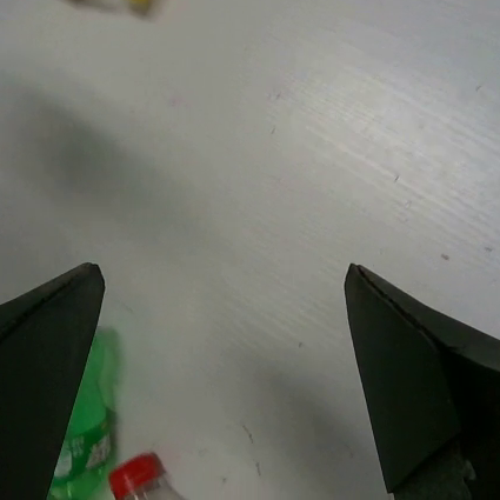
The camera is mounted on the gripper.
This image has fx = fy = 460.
- Imagine arms parked at each side of the frame. Which arm, right or left, would need to stretch more to reach the green bottle near (86, 458)?
[A] right
[B] left
- A
- Suppose the green bottle near (86, 458) gets bumped rightward in the photo. Does that move it toward the centre?
[A] no
[B] yes
- B
- If the robot's leftward approach in the camera view was meant to end in line with the red cap near (144, 467), which error did it make, stopped short or overshot?
[A] overshot
[B] stopped short
- B
- A gripper heading camera-right to come level with the red cap near (144, 467) halts here. Which error is this, overshot or stopped short?
[A] stopped short
[B] overshot
- B
